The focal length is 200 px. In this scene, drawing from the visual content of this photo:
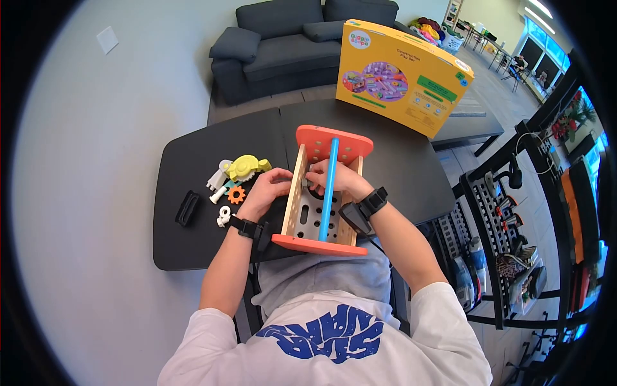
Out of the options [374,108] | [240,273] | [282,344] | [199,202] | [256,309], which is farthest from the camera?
[374,108]

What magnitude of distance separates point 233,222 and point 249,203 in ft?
0.17

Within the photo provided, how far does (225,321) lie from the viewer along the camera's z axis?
275 millimetres

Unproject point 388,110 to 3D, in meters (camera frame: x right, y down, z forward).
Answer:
(0.264, -0.300, 0.609)

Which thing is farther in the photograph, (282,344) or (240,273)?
(240,273)

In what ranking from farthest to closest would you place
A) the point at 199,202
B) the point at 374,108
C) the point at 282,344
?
the point at 374,108 → the point at 199,202 → the point at 282,344

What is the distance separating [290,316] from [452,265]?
1.17 metres

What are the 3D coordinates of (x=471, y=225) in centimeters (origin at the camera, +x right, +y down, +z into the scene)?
(112.8, 20.6, 104.8)

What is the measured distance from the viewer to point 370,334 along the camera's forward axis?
0.794 ft

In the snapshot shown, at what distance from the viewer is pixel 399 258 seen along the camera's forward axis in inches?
13.40

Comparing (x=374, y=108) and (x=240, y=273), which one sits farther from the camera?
(x=374, y=108)

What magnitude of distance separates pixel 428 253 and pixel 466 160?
66.37 inches

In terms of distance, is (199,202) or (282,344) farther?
(199,202)

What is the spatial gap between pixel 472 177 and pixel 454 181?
64.7 centimetres

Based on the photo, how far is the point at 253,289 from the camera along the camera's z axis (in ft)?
1.94

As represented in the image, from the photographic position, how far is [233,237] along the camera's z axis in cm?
37.8

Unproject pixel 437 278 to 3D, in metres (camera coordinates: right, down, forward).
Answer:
(0.231, 0.152, 0.288)

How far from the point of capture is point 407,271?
1.069 feet

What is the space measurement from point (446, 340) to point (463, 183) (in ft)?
2.80

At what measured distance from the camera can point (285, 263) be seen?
51.6cm

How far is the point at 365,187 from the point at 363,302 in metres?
0.27

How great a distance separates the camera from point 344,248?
341 mm

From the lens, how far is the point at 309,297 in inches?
15.60
